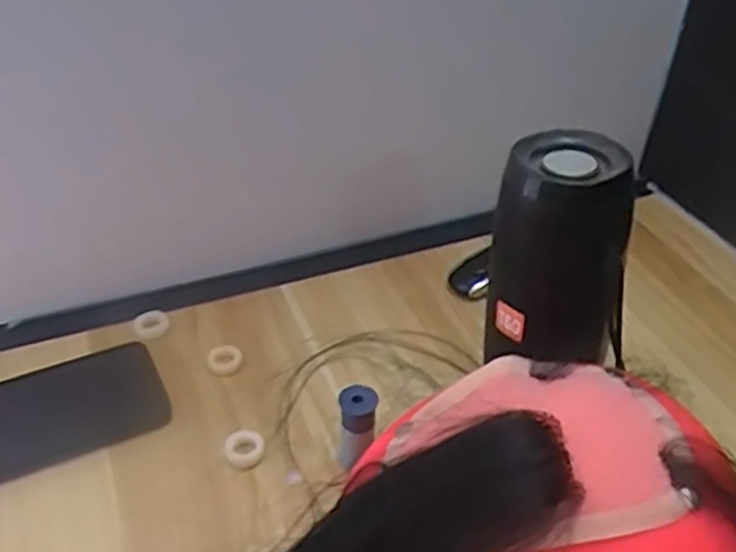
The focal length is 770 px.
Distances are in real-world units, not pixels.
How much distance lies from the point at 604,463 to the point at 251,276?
35.7 cm

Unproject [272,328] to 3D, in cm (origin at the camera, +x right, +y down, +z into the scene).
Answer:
(-6.8, 3.8, 54.6)

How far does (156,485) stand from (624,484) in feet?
0.907

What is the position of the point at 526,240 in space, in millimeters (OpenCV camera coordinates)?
(81, -18, 397)

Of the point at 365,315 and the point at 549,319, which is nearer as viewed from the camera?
the point at 549,319

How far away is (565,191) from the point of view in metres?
0.378

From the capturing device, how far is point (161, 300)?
57.3 centimetres

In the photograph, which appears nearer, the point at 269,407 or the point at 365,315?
the point at 269,407

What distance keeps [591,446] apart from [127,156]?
10.13 inches

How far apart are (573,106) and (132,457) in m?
0.420

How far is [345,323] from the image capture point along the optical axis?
551 mm

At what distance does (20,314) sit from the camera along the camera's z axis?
0.554 meters

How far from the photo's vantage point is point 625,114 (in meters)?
0.644

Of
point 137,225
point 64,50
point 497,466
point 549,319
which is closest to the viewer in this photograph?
point 64,50

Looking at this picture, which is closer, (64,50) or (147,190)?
(64,50)

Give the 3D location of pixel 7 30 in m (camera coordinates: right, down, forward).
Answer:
(-0.106, -0.072, 0.226)

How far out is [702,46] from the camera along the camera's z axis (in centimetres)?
62.1

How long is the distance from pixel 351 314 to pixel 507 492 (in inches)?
10.72

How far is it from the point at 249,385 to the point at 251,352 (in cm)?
2.5

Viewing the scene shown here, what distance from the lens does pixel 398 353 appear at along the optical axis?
1.755ft

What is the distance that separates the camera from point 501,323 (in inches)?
16.76

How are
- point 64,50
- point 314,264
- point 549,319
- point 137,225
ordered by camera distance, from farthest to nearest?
point 314,264 → point 137,225 → point 549,319 → point 64,50

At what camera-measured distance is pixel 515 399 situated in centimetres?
33.1
